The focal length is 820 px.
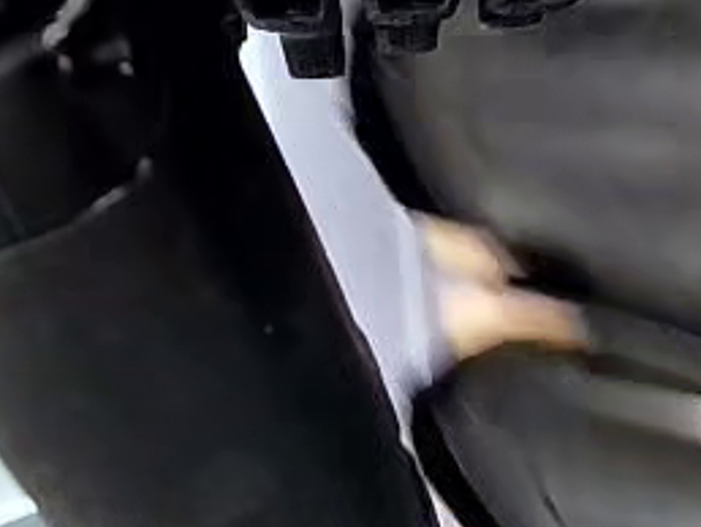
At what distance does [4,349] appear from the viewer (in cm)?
5.7

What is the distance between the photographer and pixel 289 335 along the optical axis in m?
0.07

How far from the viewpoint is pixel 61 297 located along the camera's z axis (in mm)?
56

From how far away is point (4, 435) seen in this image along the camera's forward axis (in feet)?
0.20

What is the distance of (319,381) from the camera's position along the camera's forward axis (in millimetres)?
68

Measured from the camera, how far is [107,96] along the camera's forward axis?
0.173 ft

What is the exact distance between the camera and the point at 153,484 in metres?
0.07

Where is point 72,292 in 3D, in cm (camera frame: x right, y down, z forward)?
(-1.9, 0.2, 5.6)

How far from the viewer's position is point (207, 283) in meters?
0.06

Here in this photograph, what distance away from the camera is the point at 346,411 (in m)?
0.07
